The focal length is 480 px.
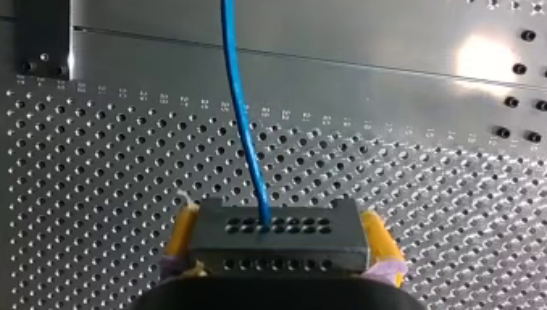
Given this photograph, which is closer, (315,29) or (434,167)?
(315,29)

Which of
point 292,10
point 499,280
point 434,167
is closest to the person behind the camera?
point 292,10

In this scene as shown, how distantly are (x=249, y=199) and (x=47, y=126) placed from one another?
0.699ft

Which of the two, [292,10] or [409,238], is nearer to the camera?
[292,10]

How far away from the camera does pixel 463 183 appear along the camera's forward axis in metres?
0.482

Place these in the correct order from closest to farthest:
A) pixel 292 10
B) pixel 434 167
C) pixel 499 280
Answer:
pixel 292 10, pixel 434 167, pixel 499 280

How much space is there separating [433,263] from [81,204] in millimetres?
372

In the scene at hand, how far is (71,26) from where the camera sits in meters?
0.454

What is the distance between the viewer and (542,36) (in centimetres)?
43.8

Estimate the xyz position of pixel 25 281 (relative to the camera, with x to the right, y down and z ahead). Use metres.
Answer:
(-0.274, 0.140, 0.538)

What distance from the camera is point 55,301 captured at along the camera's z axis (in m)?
0.540

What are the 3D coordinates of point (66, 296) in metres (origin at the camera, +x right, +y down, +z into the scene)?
(-0.227, 0.155, 0.538)

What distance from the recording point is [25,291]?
539 millimetres

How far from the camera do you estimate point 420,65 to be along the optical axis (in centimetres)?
45.0

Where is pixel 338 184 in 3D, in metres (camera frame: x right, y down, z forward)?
(0.065, 0.030, 0.491)

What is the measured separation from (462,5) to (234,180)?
0.267 metres

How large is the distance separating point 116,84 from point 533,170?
411 mm

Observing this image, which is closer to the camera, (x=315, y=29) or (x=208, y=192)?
(x=315, y=29)

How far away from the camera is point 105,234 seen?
0.515 m

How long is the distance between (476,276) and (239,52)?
335 millimetres

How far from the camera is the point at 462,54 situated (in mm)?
446

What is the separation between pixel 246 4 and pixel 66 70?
0.181 meters

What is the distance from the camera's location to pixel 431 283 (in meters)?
0.513
